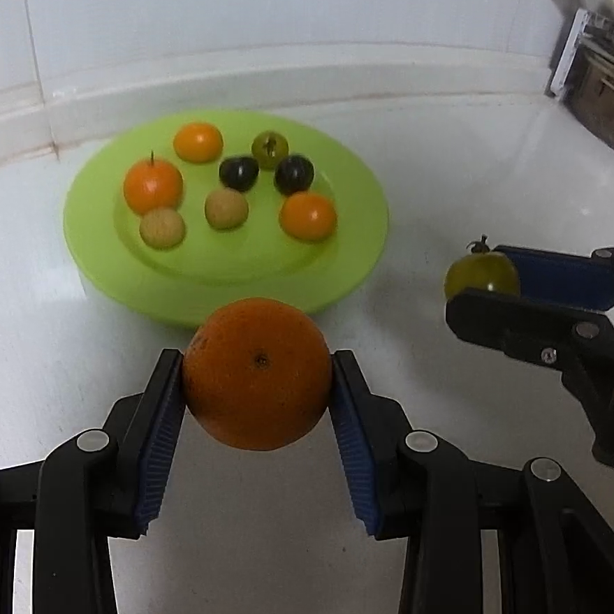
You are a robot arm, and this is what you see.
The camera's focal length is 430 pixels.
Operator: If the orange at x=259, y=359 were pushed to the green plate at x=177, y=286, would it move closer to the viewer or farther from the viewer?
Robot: Farther
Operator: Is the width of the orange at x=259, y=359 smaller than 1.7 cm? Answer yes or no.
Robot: No
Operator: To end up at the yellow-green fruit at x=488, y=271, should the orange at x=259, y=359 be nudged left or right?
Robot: Right
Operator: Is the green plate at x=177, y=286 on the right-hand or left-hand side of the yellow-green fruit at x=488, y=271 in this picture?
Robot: Left
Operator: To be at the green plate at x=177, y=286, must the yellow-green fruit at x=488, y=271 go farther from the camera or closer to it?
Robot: Farther
